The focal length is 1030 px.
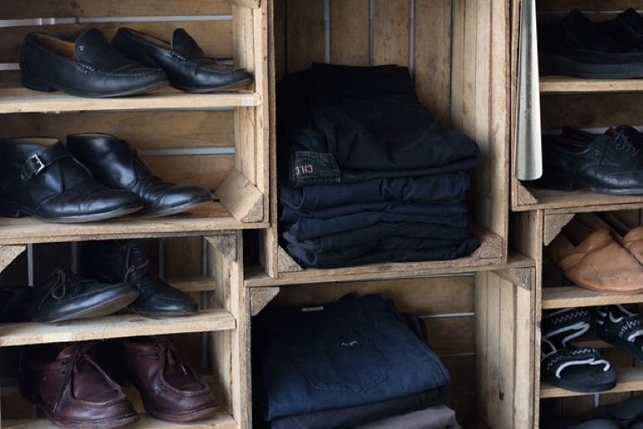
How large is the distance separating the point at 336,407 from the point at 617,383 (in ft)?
2.44

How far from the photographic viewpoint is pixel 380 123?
2455mm

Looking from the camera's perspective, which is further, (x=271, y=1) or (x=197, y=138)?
(x=197, y=138)

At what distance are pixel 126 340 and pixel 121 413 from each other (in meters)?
0.24

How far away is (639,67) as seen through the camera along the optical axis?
2412 mm

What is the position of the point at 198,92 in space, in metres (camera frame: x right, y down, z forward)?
(-0.27, -0.27, 2.25)

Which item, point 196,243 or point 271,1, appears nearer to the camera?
point 271,1

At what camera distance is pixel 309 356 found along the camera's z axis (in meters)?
2.46

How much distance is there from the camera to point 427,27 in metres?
2.65

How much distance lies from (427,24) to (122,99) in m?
0.88

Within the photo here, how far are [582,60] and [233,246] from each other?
0.94 meters

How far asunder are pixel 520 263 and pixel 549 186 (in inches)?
8.9

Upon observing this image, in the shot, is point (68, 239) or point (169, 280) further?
point (169, 280)

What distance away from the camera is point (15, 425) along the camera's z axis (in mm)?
2324

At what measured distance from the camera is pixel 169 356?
7.88ft

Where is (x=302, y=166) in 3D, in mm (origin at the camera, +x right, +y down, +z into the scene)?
(-41, -104, 2230)

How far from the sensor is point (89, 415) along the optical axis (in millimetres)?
2254

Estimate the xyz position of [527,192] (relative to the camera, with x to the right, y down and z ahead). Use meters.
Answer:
(0.48, -0.05, 2.38)

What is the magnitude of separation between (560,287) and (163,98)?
3.73 ft

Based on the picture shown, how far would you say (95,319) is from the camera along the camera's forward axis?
230 cm

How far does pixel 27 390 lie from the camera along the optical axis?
95.0 inches
